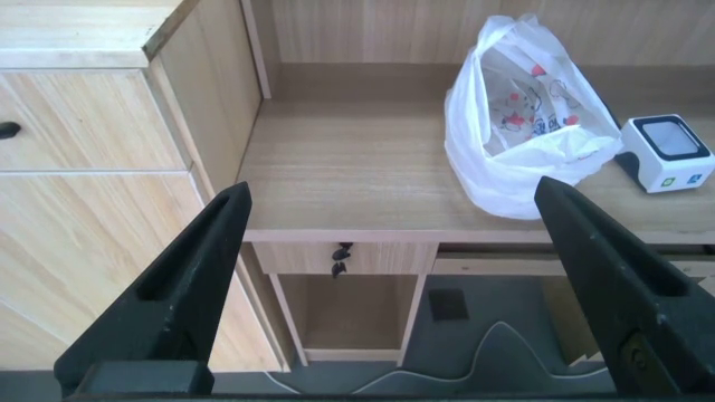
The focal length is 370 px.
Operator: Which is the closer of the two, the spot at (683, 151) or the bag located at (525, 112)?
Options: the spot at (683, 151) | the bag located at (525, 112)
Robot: the spot at (683, 151)
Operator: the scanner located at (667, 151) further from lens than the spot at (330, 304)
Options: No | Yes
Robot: No
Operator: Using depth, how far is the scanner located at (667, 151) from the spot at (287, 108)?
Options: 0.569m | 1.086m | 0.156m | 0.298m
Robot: 0.569m
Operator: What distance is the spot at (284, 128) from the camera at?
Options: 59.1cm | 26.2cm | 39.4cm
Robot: 59.1cm
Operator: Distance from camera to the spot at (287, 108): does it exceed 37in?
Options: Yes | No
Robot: No
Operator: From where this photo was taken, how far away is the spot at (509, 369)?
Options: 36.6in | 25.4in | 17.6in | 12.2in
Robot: 36.6in
